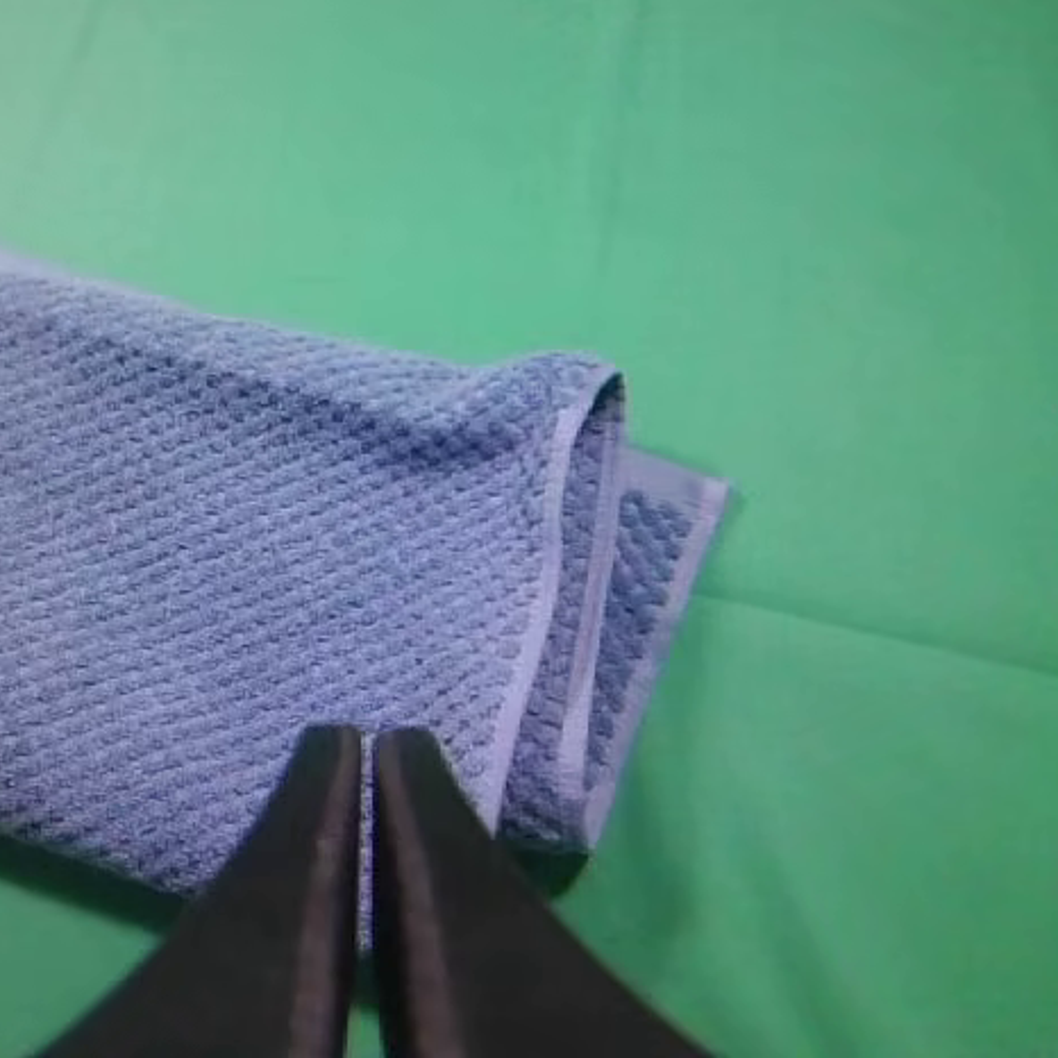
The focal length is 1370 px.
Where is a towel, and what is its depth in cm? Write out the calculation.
Position in the image: (91, 514)
Endpoints: (70, 855), (193, 312)
Apparent span = √((193 - 70)² + (855 - 312)²) = 557 px
Physical span ≈ 19.9 cm
Depth = focal length × physical span / apparent span = 1370 × 19.9 / 557 = 48.9 cm
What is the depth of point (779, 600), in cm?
46.7
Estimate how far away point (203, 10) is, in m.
0.625
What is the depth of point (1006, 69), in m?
0.545
